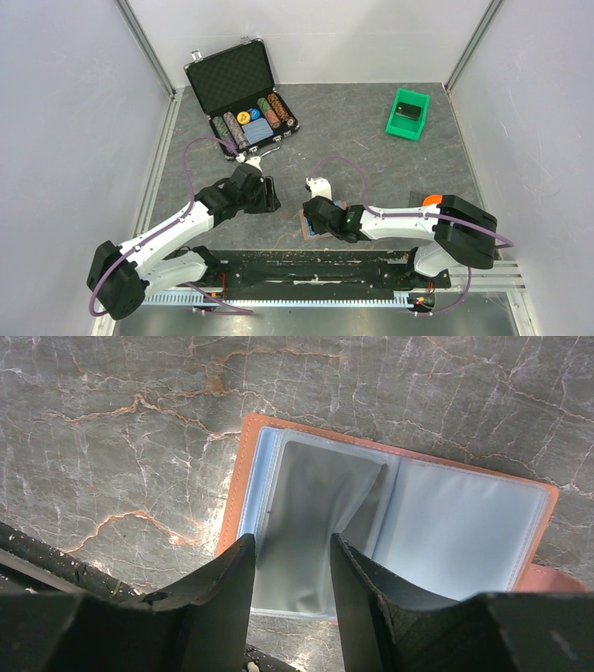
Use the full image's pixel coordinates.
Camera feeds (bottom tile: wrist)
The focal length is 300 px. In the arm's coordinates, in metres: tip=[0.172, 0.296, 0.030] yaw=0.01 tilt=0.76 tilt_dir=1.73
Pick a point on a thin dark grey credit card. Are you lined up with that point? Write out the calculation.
Thin dark grey credit card: at (315, 490)
Where the gripper would land if lowered vertically: (296, 533)
Gap right in the picture ~ 0.009 m
Gap up in the picture ~ 0.023 m
Picture right, in the arm's axes = (cos(yaw), sin(yaw)) = (cos(0.01), sin(0.01)) = (1.000, 0.010)
Picture up, in the arm's axes = (-sin(yaw), cos(yaw)) = (-0.010, 1.000)
Move = gap right * picture right + gap up * picture up = 0.009 * (1.000, 0.010) + 0.023 * (-0.010, 1.000) = (0.009, 0.023) m
Goal = tip + move = (0.172, 0.296) + (0.009, 0.023) = (0.181, 0.319) m
Distance to move = sqrt(0.009**2 + 0.023**2) = 0.025 m
Lined up (within 0.02 m)? 0.025 >= 0.02, so no
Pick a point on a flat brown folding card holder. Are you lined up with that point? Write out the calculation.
Flat brown folding card holder: at (462, 525)
Where the gripper would land if lowered vertically: (296, 533)
Gap right in the picture ~ 0.084 m
Gap up in the picture ~ 0.006 m
Picture right, in the arm's axes = (cos(yaw), sin(yaw)) = (cos(0.01), sin(0.01)) = (1.000, 0.010)
Picture up, in the arm's axes = (-sin(yaw), cos(yaw)) = (-0.010, 1.000)
Move = gap right * picture right + gap up * picture up = 0.084 * (1.000, 0.010) + 0.006 * (-0.010, 1.000) = (0.084, 0.007) m
Goal = tip + move = (0.172, 0.296) + (0.084, 0.007) = (0.256, 0.303) m
Distance to move = sqrt(0.084**2 + 0.007**2) = 0.084 m
Lined up (within 0.02 m)? 0.084 >= 0.02, so no
